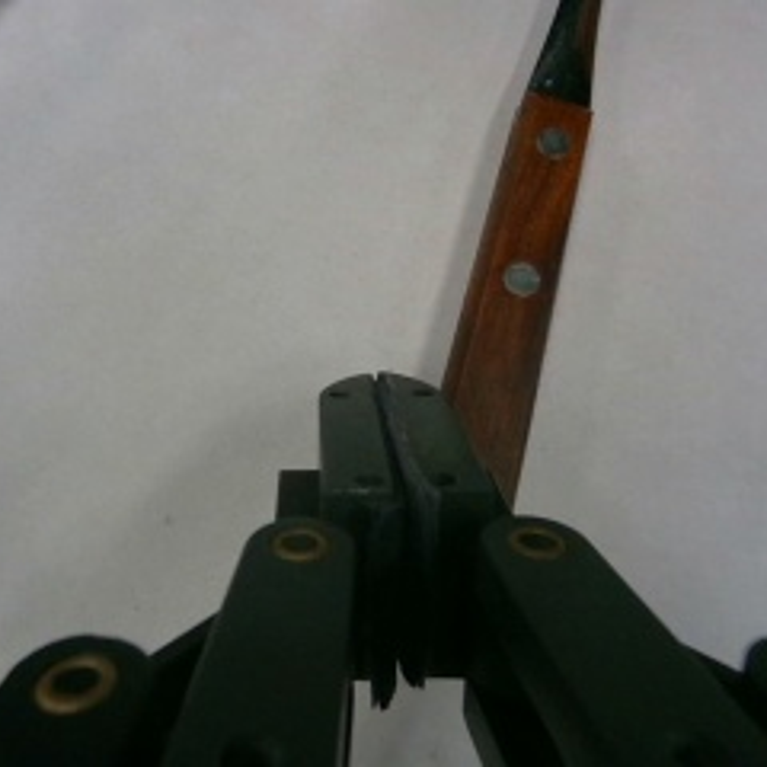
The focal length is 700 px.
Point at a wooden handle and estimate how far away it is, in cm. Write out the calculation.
Location: (512, 302)
Opposite edges: (468, 286), (550, 302)
Span in pixels = √((550 - 468)² + (302 - 286)²) = 84 px
Real span ≈ 1.4 cm
Distance from the camera = focal length × real span / span in pixels = 700 × 1.4 / 84 = 11.7 cm
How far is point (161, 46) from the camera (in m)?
0.136
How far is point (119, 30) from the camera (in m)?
0.137
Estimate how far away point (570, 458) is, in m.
0.119
